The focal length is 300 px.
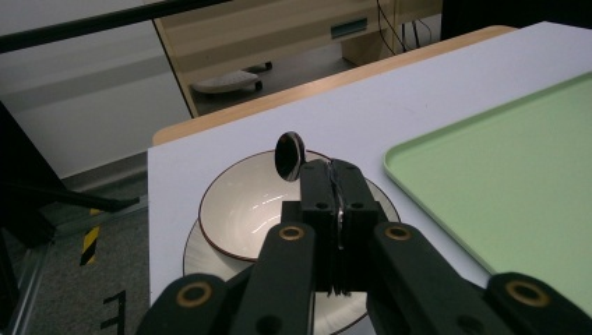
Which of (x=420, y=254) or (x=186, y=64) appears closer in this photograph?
(x=420, y=254)

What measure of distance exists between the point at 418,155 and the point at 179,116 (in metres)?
1.28

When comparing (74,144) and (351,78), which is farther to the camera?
(74,144)

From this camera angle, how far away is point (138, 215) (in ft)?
4.00

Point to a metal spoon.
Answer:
(291, 155)

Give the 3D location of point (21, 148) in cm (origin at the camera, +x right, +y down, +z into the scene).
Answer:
(-90.6, -6.3, 99.1)

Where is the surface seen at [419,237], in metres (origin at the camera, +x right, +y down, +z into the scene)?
(0.028, 0.016, 0.069)

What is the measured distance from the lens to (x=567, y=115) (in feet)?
1.20

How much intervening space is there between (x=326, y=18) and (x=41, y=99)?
4.120 feet

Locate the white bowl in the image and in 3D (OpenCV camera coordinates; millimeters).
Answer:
(238,205), at (-49, 32, 256)

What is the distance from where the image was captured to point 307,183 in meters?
0.10

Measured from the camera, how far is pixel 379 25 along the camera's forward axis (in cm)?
156.8

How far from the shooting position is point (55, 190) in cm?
106.4

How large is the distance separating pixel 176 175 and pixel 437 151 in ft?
1.04

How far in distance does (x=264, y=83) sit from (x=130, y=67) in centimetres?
89.2

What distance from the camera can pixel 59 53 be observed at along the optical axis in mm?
1107

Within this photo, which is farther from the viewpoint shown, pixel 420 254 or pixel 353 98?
pixel 353 98

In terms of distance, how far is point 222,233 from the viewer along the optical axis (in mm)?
232

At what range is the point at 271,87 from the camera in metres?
1.90
